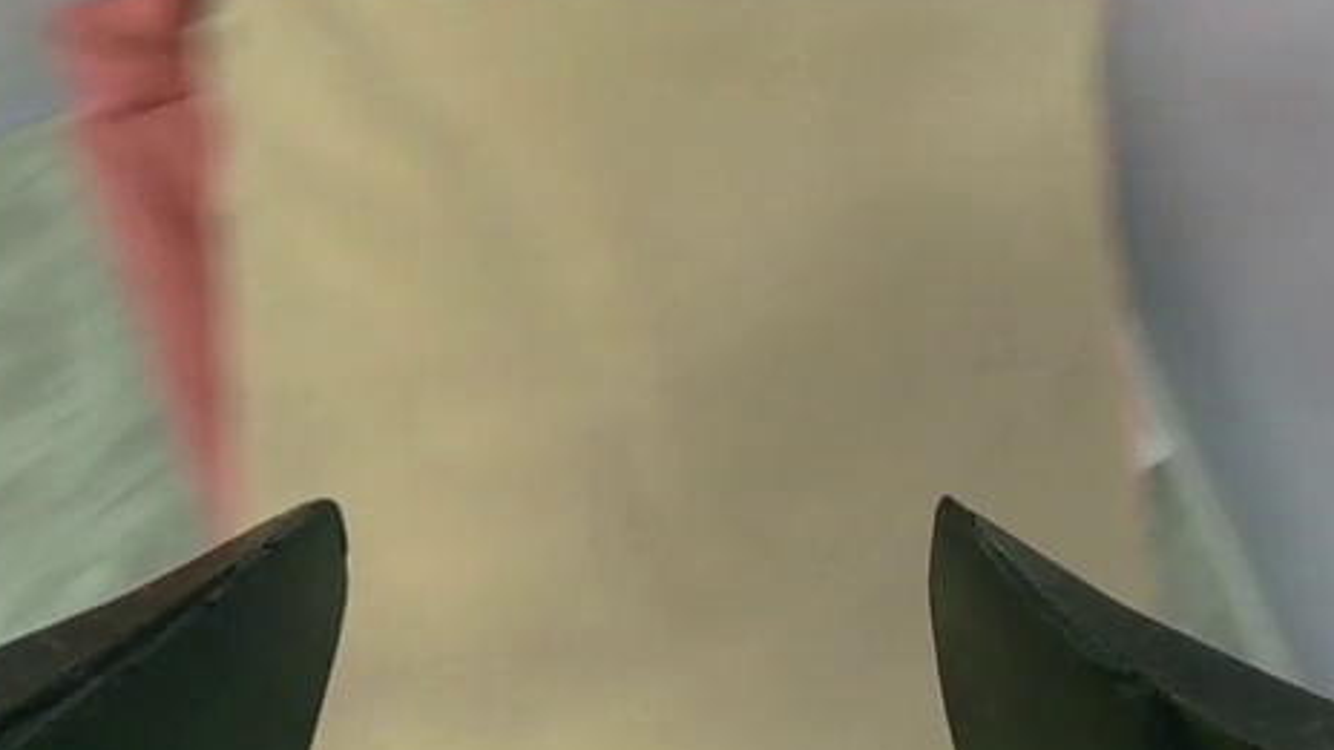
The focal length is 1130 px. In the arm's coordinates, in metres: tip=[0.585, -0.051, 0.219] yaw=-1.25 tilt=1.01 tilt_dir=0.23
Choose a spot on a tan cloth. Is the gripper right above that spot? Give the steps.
Tan cloth: at (645, 285)
Going straight down, the gripper lands at: (580, 536)
Offset right in the picture ≈ 0.015 m
Offset up in the picture ≈ 0.062 m
Picture right, in the arm's axes = (cos(yaw), sin(yaw)) = (cos(-1.25), sin(-1.25)) = (0.315, -0.949)
Picture up, in the arm's axes = (-sin(yaw), cos(yaw)) = (0.949, 0.315)
Move = offset right × picture right + offset up × picture up = 0.015 × (0.315, -0.949) + 0.062 × (0.949, 0.315) = (0.064, 0.005) m
Target = tip + move = (0.585, -0.051) + (0.064, 0.005) = (0.649, -0.046) m
Distance to move = √(0.064² + 0.005²) = 0.064 m
Lined up (within 0.02 m)? 0.064 ≥ 0.02, so no
